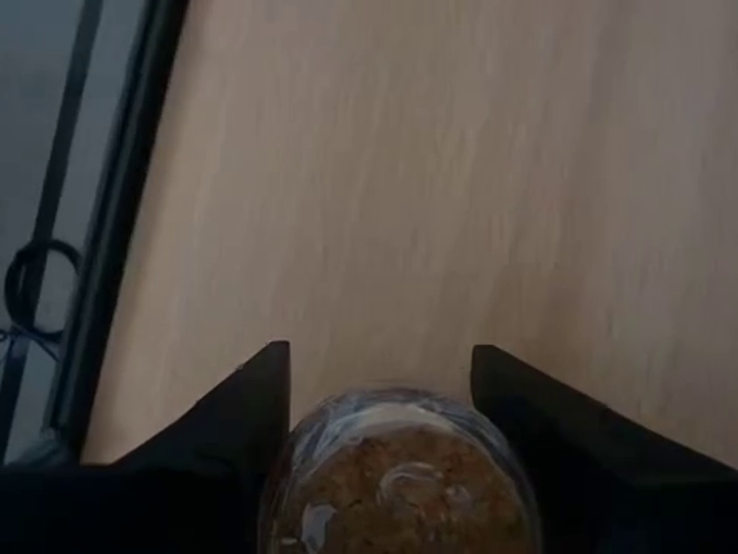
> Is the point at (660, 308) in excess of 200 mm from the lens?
No
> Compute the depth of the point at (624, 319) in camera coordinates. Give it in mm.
I'd say 122 mm.
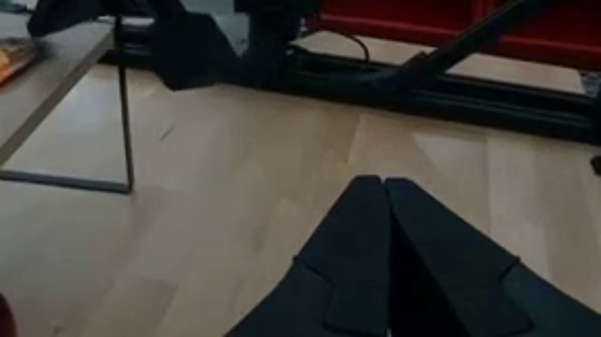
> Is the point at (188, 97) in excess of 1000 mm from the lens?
No
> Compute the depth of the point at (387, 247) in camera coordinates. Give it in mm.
I'd say 81 mm.
